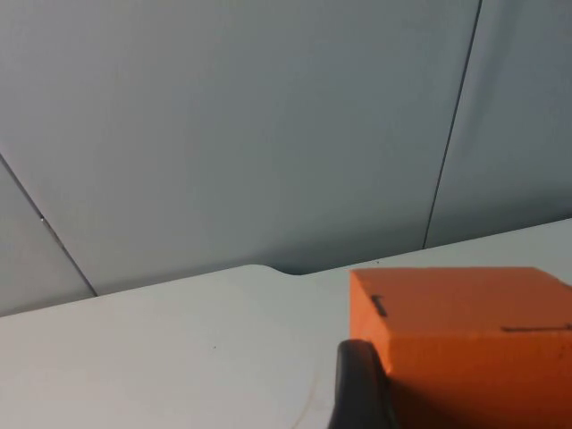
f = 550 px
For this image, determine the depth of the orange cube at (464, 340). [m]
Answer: 0.103 m.
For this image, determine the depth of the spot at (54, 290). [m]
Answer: 0.628 m.
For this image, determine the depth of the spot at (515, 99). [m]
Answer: 0.533 m.
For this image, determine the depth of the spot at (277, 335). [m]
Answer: 0.590 m.
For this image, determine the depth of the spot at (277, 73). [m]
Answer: 0.454 m.
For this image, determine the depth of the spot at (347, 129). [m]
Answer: 0.520 m.
